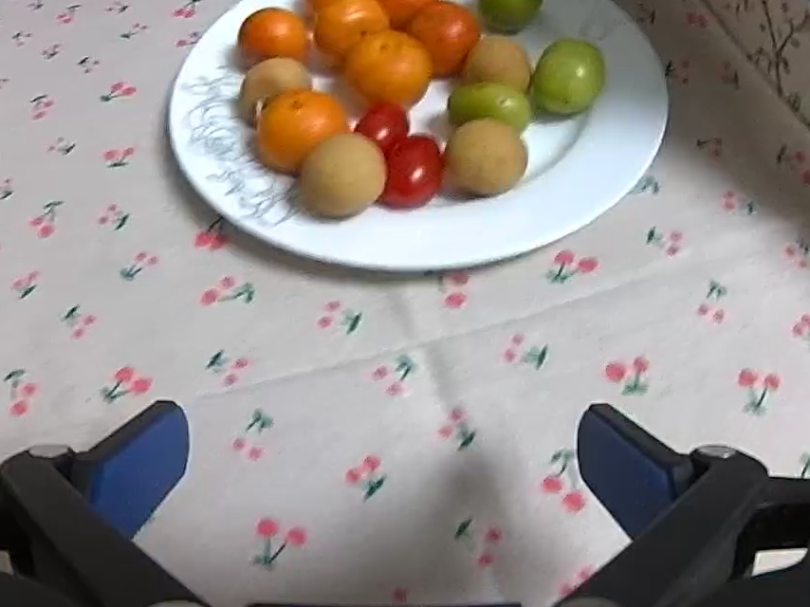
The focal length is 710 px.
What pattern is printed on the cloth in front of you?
Small pinkish-red cherries with green leaves
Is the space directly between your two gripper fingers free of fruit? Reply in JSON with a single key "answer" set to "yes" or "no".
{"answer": "yes"}
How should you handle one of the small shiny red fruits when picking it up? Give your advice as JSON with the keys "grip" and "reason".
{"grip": "close gently with light force", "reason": "it is soft and could be crushed, and its smooth skin could slip"}
